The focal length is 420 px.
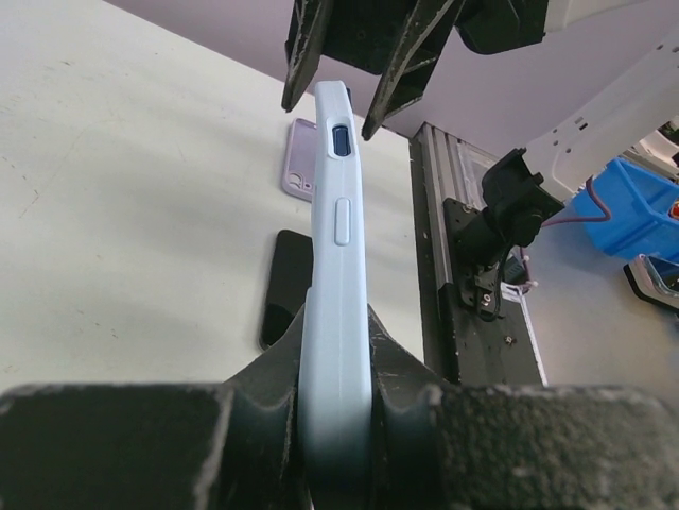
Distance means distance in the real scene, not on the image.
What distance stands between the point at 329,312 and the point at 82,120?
46.6 cm

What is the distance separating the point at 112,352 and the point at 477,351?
365 mm

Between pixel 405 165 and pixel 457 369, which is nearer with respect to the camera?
pixel 457 369

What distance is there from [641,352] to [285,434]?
73.5cm

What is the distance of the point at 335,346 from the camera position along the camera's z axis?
8.7cm

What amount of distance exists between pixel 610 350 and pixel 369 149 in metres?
0.462

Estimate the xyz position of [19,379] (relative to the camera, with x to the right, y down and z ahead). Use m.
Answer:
(-0.218, 0.082, 0.277)

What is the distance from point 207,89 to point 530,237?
460mm

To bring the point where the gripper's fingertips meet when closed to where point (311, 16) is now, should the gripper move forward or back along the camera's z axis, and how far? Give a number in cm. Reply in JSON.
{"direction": "forward", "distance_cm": 5.8}

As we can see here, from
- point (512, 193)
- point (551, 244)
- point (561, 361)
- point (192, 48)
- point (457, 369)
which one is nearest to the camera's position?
point (457, 369)

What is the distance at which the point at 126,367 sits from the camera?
31.0 cm

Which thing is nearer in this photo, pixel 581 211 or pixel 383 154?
pixel 383 154

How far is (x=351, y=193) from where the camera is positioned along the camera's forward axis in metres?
0.113

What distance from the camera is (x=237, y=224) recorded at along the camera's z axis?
440mm

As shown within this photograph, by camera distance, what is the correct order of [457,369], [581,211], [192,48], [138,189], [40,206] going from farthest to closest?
[581,211], [192,48], [457,369], [138,189], [40,206]

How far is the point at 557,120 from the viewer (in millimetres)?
745

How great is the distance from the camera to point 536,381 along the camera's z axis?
479mm

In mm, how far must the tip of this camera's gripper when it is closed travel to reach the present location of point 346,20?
180

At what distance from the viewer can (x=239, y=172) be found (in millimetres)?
488

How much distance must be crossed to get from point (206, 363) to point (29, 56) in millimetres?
407

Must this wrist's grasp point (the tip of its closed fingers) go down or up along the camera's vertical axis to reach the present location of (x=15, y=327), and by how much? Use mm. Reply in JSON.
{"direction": "down", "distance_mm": 32}

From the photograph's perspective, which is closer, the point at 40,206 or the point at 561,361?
the point at 40,206

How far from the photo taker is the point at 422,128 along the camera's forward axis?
77.3 centimetres

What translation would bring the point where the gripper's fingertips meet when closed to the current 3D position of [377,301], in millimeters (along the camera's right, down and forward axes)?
(39, 30, 309)

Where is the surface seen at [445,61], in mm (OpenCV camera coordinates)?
(170, -329, 688)

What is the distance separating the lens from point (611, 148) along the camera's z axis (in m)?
0.418

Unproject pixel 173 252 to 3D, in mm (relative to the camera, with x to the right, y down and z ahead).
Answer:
(-159, -5, 386)
